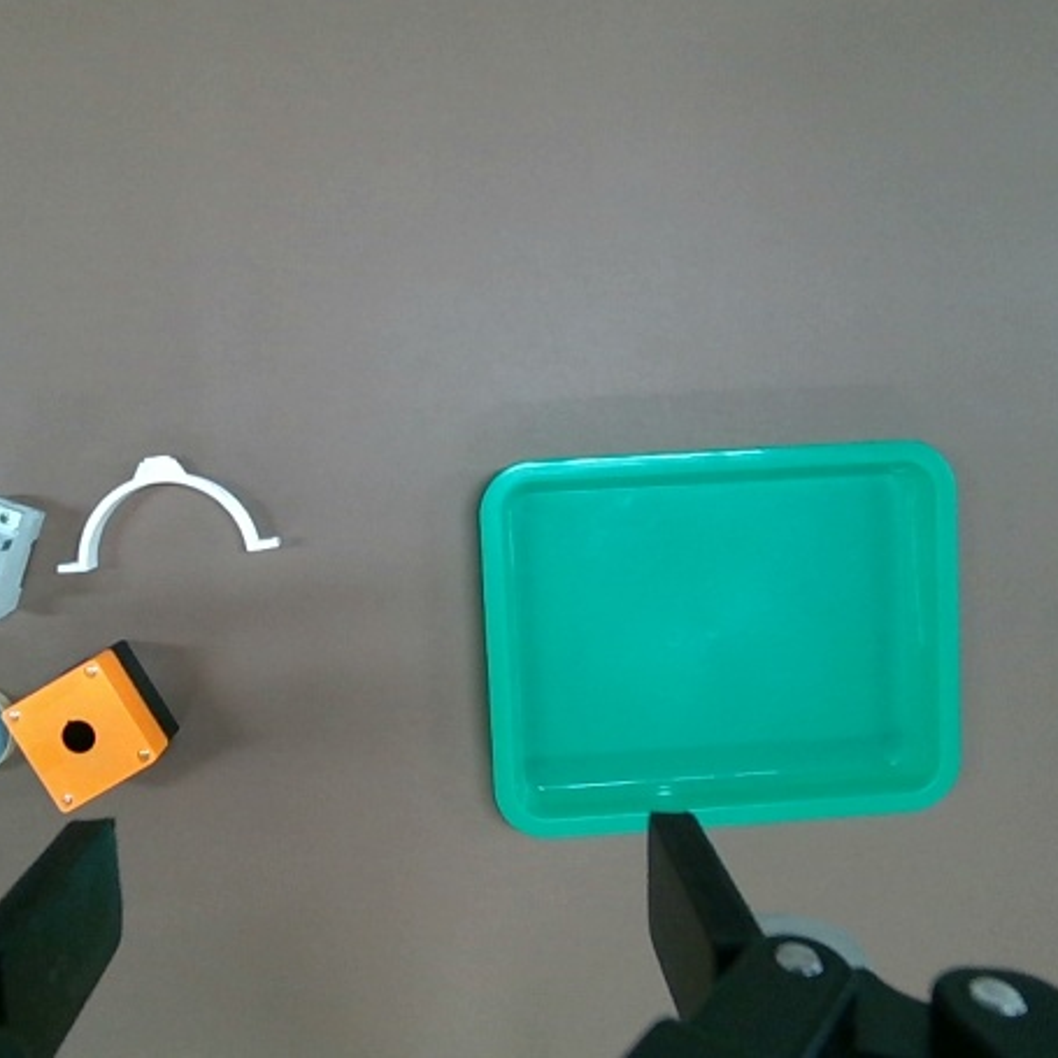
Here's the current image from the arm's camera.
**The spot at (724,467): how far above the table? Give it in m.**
Around 0.017 m.

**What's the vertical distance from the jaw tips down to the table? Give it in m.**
Around 0.477 m.

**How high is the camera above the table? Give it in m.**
Around 0.637 m.

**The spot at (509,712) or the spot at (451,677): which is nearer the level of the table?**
The spot at (451,677).

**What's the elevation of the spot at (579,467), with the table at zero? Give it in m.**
Around 0.024 m.

